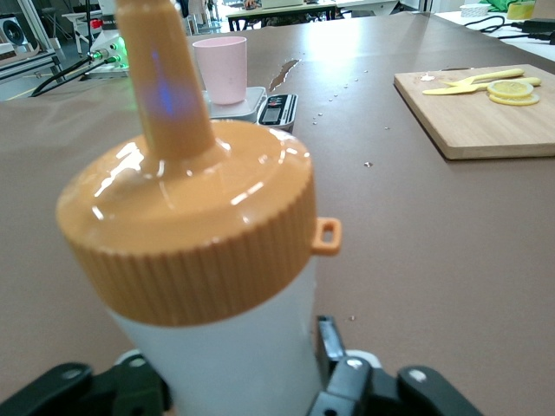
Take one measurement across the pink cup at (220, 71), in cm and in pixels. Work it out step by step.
Real span: about 10.0 cm
Endpoints: (219, 38), (221, 104)
Span in pixels = sqrt((221 - 219)^2 + (104 - 38)^2) = 66 px
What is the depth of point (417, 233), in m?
0.28
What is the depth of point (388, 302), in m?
0.23
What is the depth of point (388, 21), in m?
1.35
